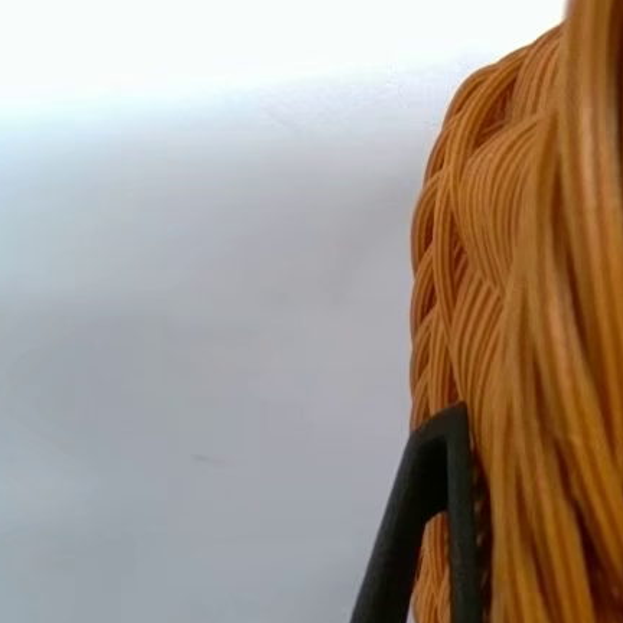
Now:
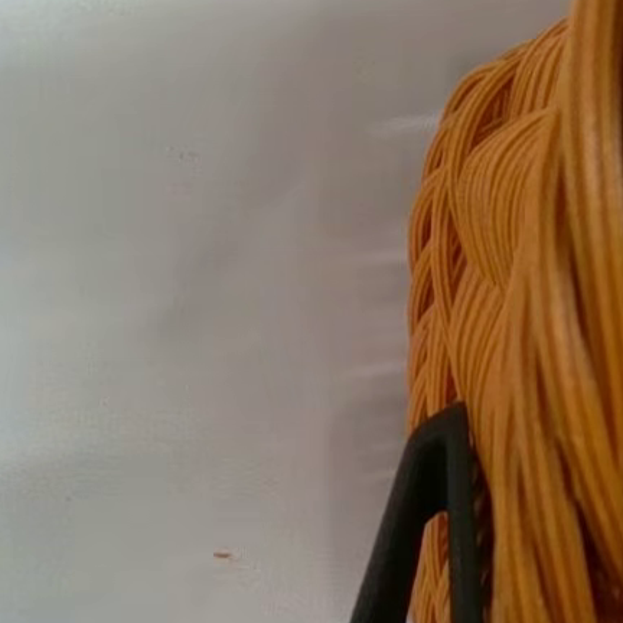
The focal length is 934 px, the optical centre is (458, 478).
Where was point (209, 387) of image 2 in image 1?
[172, 334]
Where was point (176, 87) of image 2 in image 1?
[177, 154]
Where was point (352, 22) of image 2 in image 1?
[280, 134]
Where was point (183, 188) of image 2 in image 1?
[173, 210]
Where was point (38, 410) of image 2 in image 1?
[68, 327]
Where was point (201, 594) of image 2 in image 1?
[148, 477]
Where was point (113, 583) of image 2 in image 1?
[93, 455]
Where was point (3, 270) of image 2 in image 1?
[64, 238]
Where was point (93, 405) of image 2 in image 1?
[100, 331]
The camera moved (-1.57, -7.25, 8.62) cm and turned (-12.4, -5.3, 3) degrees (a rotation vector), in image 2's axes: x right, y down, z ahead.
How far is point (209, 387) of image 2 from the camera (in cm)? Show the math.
Same point in image 1: (172, 334)
Lens distortion: small
Without the rotation = (172, 334) rotated by (12.4, 5.3, -3) degrees = (238, 137)
Disparity in y = 137 - 387 = -250 px
Pixels from centre = 137 - 478 = -341 px
Depth = (focal length × move down - pixels from centre × move ahead) / disparity = (934 × (-7.25) - (-341) × 8.62) / (-250) = (-6771.5 - (-2939.42)) / (-250) = -3832.08 / (-250) = 15.3 cm
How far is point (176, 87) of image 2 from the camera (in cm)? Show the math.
Same point in image 1: (177, 154)
Lens distortion: small
Without the rotation = (177, 154) rotated by (12.4, 5.3, -3) degrees = (222, -68)
Disparity in y = -68 - 87 = -155 px
Pixels from centre = -68 - 478 = -546 px
Depth = (focal length × move down - pixels from centre × move ahead) / disparity = (934 × (-7.25) - (-546) × 8.62) / (-155) = (-6771.5 - (-4706.52)) / (-155) = -2064.98 / (-155) = 13.3 cm
